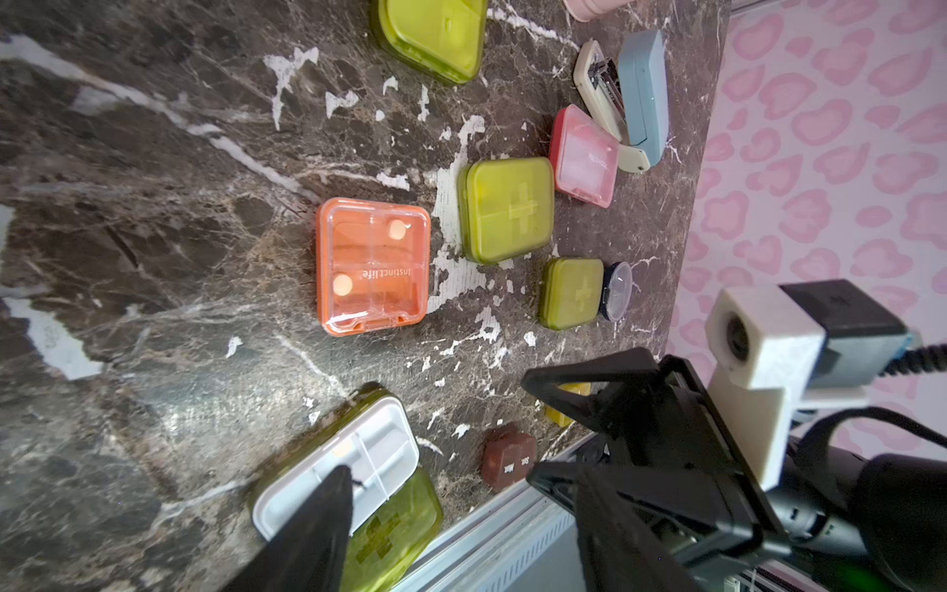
Centering the claw on the yellow-green lid at pixel (x=504, y=190) means moving it 3.1 centimetres to the right and 4.2 centimetres up.
The fingertips would draw level with the yellow-green lid at pixel (x=504, y=190) after a forward move of 18.9 centimetres.
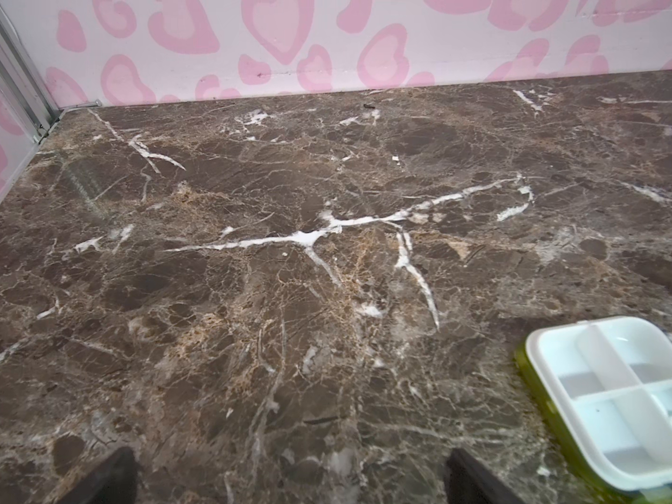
The fingertips would draw level with the white tray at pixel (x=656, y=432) after a forward move of 2.9 centimetres.
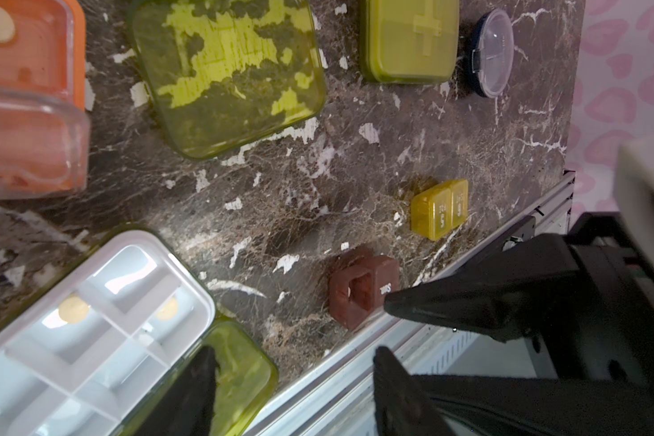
The fingertips would draw level with the cross after a forward move of 18.1 centimetres.
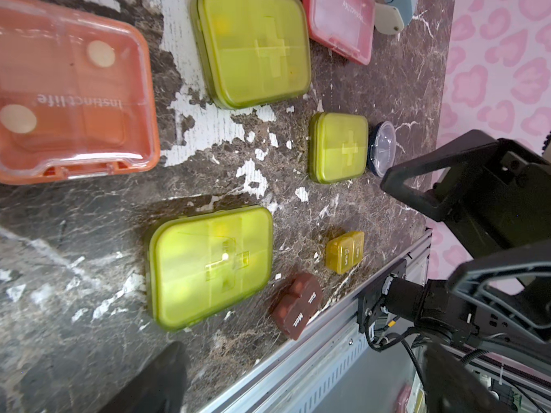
The fingertips would draw level with the orange pillbox at pixel (x=52, y=67) after a forward move of 6.9 centimetres.
